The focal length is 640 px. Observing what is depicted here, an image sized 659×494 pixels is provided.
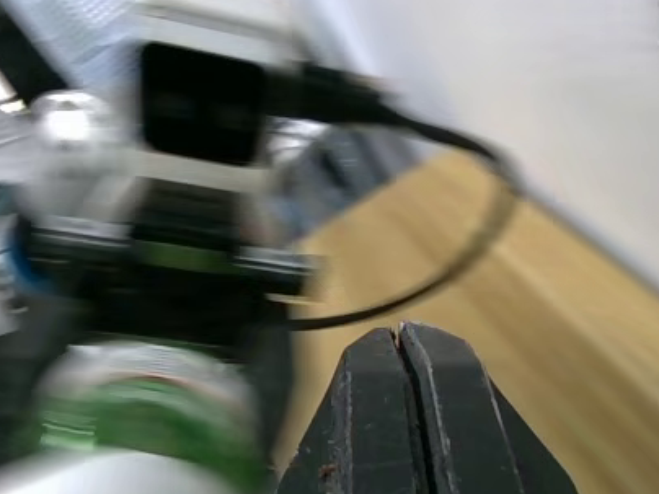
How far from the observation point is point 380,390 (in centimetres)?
7.5

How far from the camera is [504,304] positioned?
475mm

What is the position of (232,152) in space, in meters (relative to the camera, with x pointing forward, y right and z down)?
(0.181, -0.027, -0.026)

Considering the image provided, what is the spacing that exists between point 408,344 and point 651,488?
1.033 feet

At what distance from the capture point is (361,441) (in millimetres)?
68

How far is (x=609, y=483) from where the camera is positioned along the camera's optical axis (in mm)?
341

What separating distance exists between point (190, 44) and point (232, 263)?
0.056m

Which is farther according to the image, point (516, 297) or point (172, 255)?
point (516, 297)

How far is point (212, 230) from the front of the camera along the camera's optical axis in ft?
0.562

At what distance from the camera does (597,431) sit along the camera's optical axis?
0.367m

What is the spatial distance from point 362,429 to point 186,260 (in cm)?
11.3

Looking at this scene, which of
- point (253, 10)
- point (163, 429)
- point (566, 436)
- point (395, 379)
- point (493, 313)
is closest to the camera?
point (395, 379)

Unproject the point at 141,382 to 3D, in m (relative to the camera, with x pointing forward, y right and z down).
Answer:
(0.133, -0.039, 0.028)

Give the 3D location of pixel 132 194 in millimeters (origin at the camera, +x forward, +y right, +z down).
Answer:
(184, -56, -15)

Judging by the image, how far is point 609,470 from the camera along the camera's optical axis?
34.7 centimetres

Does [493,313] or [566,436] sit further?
[493,313]

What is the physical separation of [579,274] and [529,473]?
0.430 meters

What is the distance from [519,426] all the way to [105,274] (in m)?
0.132

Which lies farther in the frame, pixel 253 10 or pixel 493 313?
pixel 493 313

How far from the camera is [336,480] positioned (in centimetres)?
6.5

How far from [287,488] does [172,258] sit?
0.114 metres

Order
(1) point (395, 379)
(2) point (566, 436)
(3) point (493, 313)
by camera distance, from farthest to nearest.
(3) point (493, 313)
(2) point (566, 436)
(1) point (395, 379)

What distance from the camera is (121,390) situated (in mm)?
131
